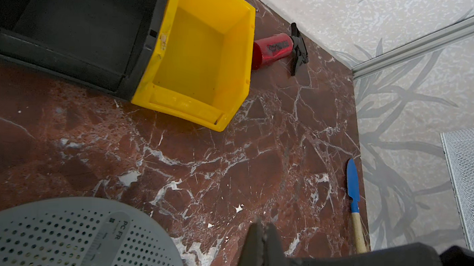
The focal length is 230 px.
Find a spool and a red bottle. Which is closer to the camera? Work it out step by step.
Spool: pixel (44, 256), depth ≈ 15.9 cm
Red bottle: pixel (271, 49), depth ≈ 41.1 cm
Compare the depths: 15.9 < 41.1
Closer to the camera: spool
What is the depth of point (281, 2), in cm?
55.4
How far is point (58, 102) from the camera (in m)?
0.233
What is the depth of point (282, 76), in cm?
48.7
